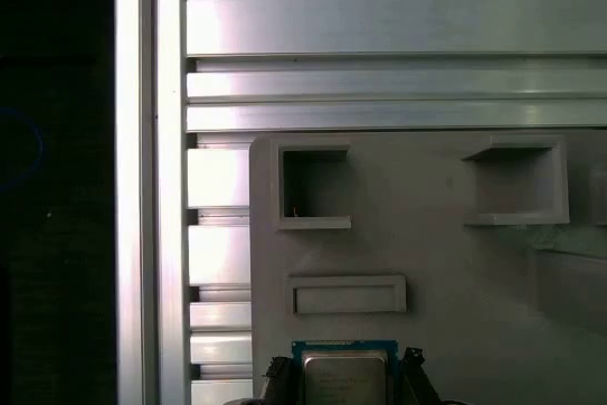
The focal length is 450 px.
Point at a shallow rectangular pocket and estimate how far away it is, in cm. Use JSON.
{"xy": [348, 294], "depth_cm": 21.5}
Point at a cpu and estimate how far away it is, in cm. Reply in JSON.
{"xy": [344, 398], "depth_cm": 15.1}
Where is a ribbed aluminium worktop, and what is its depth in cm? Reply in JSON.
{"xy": [409, 18], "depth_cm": 23.6}
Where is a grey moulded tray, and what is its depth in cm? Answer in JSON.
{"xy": [465, 298], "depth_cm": 22.6}
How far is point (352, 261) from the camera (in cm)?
22.6
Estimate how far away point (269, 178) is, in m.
0.23
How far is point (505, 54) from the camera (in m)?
0.24
